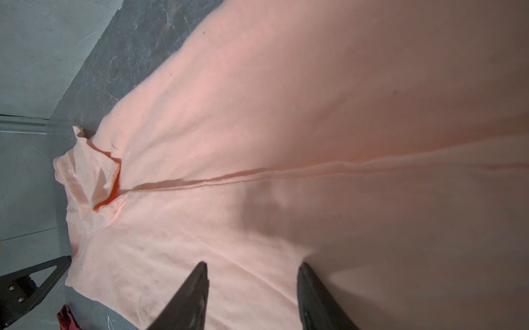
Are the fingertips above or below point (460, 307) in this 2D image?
Above.
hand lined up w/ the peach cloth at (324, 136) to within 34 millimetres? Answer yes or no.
No.
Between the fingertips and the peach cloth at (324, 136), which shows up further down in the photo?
The fingertips.
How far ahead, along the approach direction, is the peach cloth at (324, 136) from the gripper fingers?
Approximately 22 millimetres.
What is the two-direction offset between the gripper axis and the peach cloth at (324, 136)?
Right: 35 millimetres, up: 59 millimetres.
